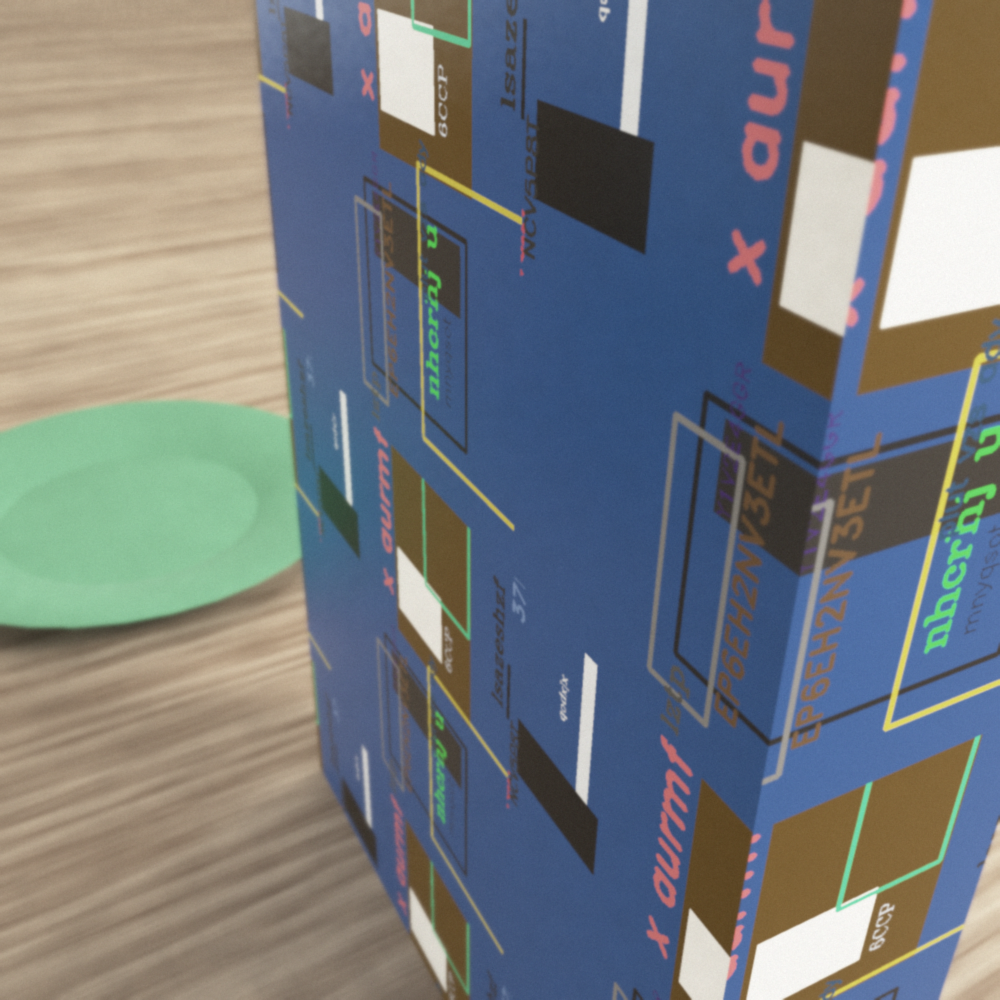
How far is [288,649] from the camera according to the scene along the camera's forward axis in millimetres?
423

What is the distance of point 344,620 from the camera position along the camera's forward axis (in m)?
0.299

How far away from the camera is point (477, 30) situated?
0.160m

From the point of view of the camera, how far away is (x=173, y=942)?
30.9cm

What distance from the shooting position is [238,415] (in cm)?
56.5

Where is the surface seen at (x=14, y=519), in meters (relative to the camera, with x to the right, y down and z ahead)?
(-0.215, 0.009, 0.493)

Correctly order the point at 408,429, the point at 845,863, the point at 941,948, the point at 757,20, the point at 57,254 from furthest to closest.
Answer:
the point at 57,254 → the point at 408,429 → the point at 941,948 → the point at 845,863 → the point at 757,20

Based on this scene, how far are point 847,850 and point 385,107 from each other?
0.143m

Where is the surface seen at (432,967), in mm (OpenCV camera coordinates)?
(-18, 125, 297)

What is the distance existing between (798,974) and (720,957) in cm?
1.8

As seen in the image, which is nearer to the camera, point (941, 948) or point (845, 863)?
point (845, 863)

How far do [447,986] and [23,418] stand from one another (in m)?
0.418

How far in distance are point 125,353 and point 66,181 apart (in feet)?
1.385

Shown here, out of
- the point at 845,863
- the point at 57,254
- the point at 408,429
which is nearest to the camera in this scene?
the point at 845,863

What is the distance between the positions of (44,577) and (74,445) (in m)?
0.108

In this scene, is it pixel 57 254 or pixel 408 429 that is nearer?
pixel 408 429

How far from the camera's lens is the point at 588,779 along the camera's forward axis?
0.183 meters

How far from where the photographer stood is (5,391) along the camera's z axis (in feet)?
2.024

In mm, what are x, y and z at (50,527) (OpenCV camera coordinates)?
(-197, 12, 488)

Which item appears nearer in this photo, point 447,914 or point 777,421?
point 777,421

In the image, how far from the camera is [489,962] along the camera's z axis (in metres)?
0.252

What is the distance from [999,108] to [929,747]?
87mm

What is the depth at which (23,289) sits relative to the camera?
75.7 centimetres
